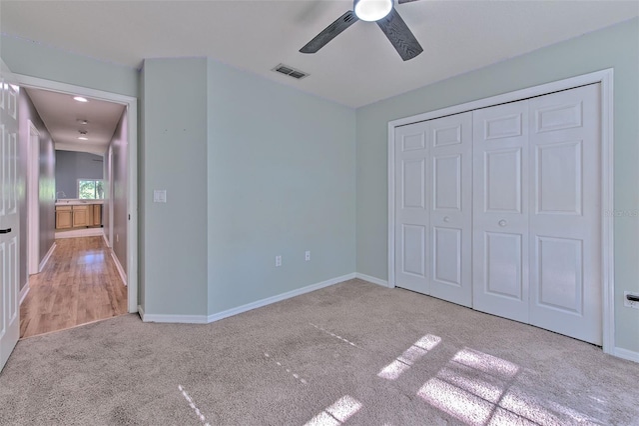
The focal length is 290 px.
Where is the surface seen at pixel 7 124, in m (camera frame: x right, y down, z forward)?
(-2.15, -0.61, 2.02)

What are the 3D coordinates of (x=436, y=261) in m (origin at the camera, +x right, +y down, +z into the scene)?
(1.31, 0.54, 3.26)

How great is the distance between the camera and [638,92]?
2.03 m

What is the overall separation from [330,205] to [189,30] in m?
2.33

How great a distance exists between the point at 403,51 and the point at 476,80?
1349 millimetres

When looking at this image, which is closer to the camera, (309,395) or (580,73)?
(309,395)

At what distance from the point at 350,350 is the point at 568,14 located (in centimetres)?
281

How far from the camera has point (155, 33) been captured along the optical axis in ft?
7.30

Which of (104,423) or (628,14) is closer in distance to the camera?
(104,423)

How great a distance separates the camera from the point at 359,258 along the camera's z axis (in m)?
4.05

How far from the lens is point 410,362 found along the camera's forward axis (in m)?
2.00

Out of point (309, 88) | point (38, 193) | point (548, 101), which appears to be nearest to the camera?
point (548, 101)

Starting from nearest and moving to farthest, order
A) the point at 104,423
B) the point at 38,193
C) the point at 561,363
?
1. the point at 104,423
2. the point at 561,363
3. the point at 38,193

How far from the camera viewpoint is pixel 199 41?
234 centimetres

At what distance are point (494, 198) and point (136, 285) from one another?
357 centimetres

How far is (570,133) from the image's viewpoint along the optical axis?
2.34 m

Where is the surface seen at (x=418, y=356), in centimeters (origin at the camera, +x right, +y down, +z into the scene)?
(71, 102, 208)

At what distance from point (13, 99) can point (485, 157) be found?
3.93 metres

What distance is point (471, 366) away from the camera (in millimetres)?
1958

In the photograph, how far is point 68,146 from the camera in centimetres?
697

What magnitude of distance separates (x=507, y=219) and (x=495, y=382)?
4.88 ft

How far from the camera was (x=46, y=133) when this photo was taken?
16.1 ft

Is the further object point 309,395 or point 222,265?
point 222,265
